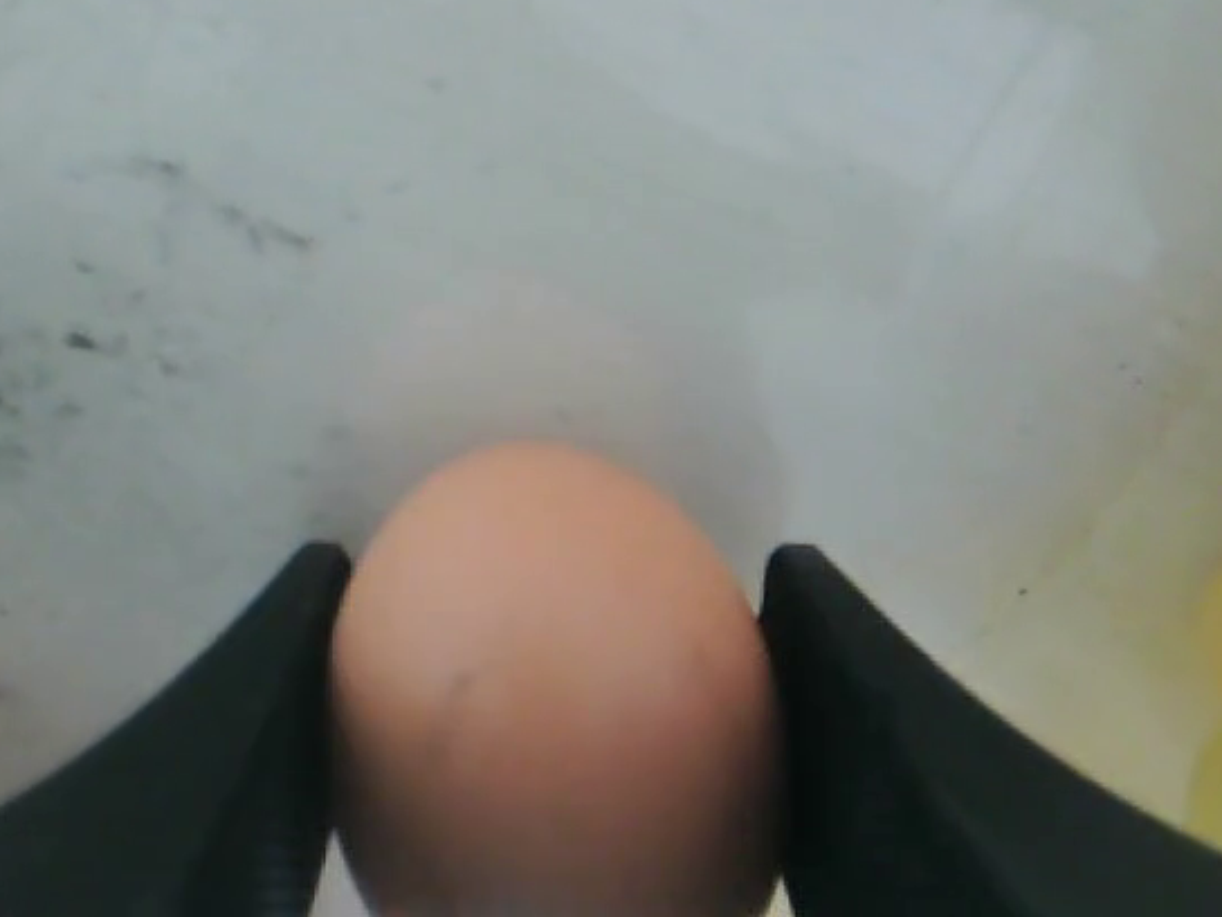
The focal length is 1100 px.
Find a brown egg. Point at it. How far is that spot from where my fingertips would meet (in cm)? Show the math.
Where the fingertips would meet: at (561, 622), depth ≈ 12.0 cm
Brown egg: at (558, 724), depth ≈ 8.6 cm
Forward = object depth − fingertip depth = 8.6 − 12.0 = -3.4 cm
Right of the fingertips ≈ 0.0 cm
Down from the fingertips ≈ -0.1 cm
Total distance = √(forward² + right² + down²) = √((-3.4)² + 0.0² + (-0.1)²) = 3.4 cm
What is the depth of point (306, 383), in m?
0.109
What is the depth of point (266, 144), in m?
0.101
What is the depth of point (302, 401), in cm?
10.9
